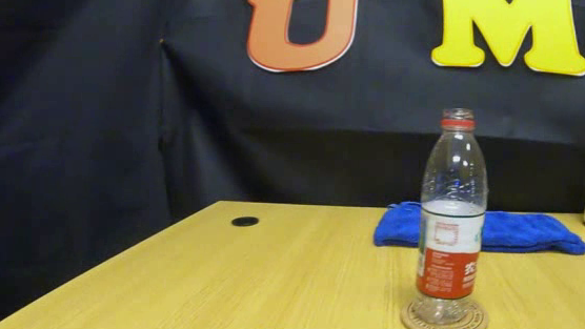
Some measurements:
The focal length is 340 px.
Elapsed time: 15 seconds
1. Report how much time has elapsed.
15 seconds have elapsed.
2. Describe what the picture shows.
A clear plastic bottle with a red and white label stands on a round coaster on a wooden table, with a blue cloth behind it and large colourful letters on a dark backdrop.
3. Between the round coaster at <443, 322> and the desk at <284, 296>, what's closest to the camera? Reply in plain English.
The round coaster is closer to the camera.
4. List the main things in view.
table, bottle, coaster, blue cloth, dark backdrop, colourful letters
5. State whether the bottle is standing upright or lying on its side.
standing upright
